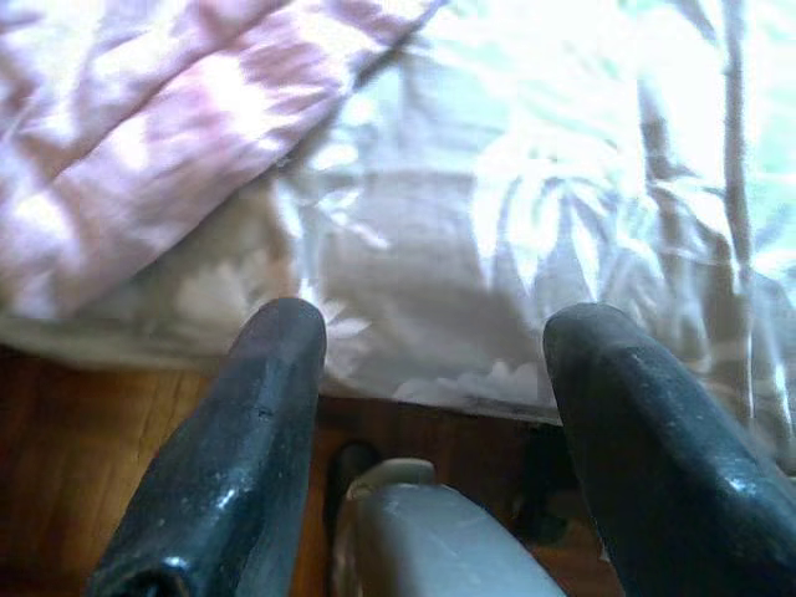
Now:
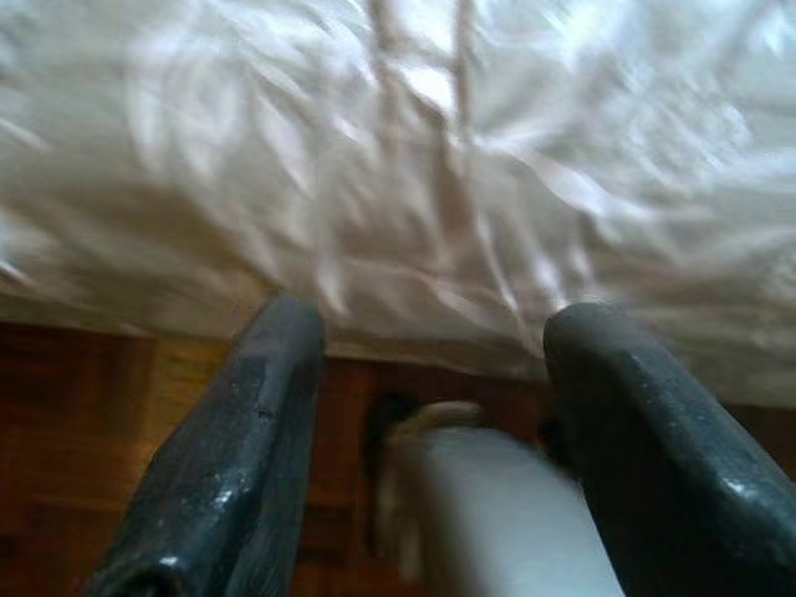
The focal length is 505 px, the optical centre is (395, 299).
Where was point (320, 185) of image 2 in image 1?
[613, 294]
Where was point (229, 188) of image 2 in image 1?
[540, 292]
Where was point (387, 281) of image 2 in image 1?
hidden
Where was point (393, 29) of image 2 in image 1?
[673, 160]
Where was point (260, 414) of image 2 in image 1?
on the gripper
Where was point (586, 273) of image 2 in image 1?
out of view
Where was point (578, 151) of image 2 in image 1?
out of view
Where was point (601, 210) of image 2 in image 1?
out of view
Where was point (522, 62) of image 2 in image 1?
[780, 196]
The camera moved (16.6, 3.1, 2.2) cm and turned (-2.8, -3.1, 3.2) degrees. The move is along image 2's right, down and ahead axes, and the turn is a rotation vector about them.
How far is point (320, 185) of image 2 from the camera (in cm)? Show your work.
Match in image 1: (613, 294)
Lens distortion: small
With the camera's turn undone = (613, 294) rotated by (2.8, 3.1, -3.2) degrees = (645, 256)
Parallax in x = 645 − 320 = 325 px
Pixels from centre = 645 − 395 = 250 px
Depth = (focal length × move right − pixels from centre × move ahead) / parallax = (505 × 16.6 − 250 × 2.2) / 325 = (8383 − 550) / 325 = 7833 / 325 = 24.1 cm
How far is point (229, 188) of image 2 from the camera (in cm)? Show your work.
Match in image 1: (540, 292)
Lens distortion: small
With the camera's turn undone = (540, 292) rotated by (2.8, 3.1, -3.2) degrees = (569, 258)
Parallax in x = 569 − 229 = 340 px
Pixels from centre = 569 − 395 = 174 px
Depth = (focal length × move right − pixels from centre × move ahead) / parallax = (505 × 16.6 − 174 × 2.2) / 340 = (8383 − 382.8) / 340 = 8000.2 / 340 = 23.5 cm
